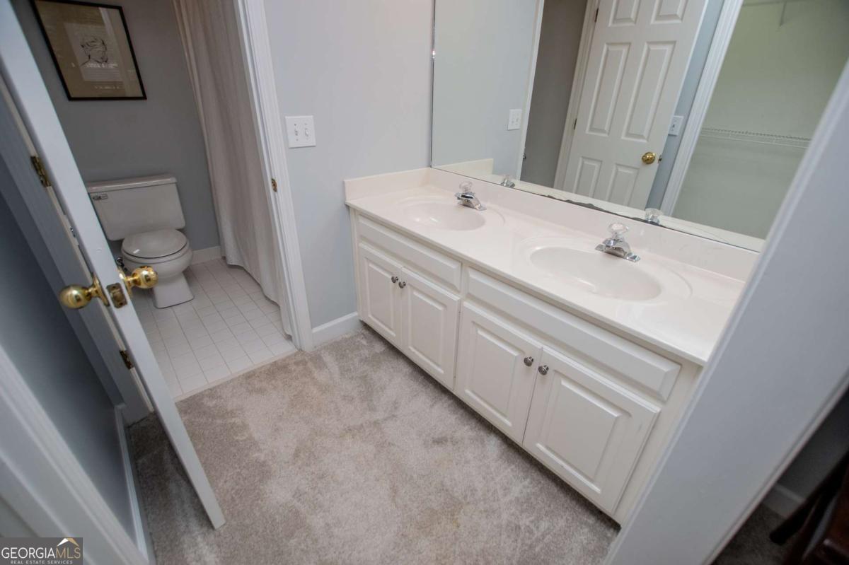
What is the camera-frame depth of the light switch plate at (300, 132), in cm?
148.9
